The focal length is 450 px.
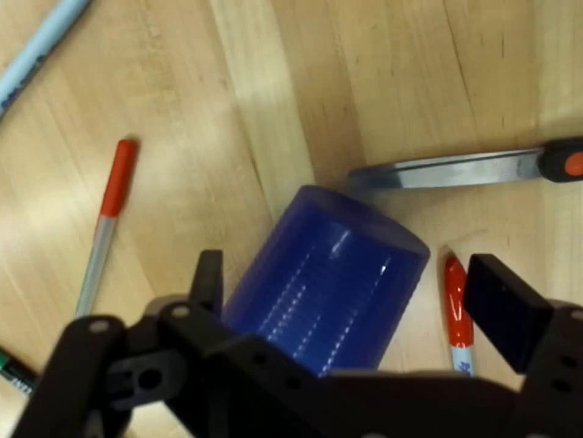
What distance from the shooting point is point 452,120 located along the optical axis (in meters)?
0.210

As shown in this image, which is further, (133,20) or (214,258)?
(133,20)

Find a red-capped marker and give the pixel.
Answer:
(460, 317)

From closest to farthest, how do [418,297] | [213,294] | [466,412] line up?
1. [466,412]
2. [213,294]
3. [418,297]

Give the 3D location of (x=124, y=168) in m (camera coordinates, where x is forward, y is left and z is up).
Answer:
(0.217, 0.083, 0.025)

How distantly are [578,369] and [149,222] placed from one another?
199 mm

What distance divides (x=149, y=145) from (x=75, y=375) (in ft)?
0.497

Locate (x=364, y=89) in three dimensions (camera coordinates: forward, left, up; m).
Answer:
(0.206, -0.033, 0.059)

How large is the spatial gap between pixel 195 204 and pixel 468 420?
174 mm

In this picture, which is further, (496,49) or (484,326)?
(496,49)

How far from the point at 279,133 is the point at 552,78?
123 millimetres

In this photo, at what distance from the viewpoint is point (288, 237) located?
177 millimetres

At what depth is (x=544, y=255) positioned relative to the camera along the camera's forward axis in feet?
0.774

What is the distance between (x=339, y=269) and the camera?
0.543 feet

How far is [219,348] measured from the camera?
92 millimetres

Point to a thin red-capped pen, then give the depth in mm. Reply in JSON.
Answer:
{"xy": [109, 207], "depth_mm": 223}

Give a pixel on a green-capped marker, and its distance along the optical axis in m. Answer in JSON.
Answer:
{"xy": [20, 73], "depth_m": 0.200}

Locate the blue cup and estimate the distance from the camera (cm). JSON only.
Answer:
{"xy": [331, 280], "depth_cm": 16.5}

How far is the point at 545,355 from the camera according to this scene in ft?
0.313

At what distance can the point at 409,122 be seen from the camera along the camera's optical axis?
21.1cm

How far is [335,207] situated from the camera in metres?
0.182
